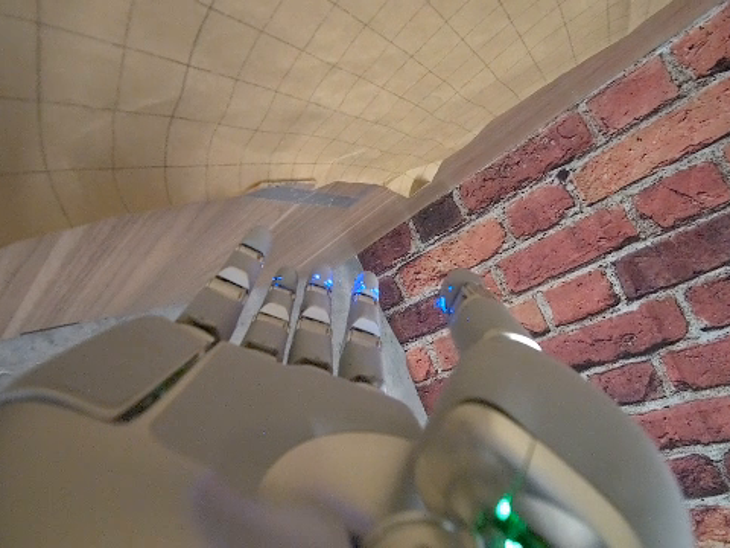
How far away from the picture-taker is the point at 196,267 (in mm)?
343

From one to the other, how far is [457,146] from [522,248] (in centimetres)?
25.2

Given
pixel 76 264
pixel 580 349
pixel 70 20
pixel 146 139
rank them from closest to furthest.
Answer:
pixel 70 20
pixel 146 139
pixel 76 264
pixel 580 349

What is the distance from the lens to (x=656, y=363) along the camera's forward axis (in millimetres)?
504

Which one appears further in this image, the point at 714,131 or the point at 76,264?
the point at 714,131

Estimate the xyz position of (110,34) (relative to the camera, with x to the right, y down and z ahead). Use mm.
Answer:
(-92, -80, 119)

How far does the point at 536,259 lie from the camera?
557 mm

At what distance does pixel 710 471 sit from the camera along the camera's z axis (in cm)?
49.1

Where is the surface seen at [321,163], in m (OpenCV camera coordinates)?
(-0.036, -0.083, 0.276)

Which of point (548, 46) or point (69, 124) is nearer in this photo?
point (69, 124)

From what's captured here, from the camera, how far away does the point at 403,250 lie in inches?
25.65

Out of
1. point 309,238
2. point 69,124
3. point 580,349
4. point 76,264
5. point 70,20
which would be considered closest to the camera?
point 70,20

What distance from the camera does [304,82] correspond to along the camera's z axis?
0.630 feet

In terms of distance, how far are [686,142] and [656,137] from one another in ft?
0.104

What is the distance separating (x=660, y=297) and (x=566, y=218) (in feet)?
0.514

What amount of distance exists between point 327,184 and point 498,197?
1.161 ft

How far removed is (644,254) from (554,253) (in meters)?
0.107

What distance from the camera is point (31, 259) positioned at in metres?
0.203

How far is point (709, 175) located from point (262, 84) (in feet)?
1.859

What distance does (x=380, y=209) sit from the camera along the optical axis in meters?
0.494

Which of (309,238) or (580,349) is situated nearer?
(309,238)

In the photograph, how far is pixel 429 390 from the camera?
0.656m

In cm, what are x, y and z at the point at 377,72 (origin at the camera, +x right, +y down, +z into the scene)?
(0.7, -11.6, 21.6)
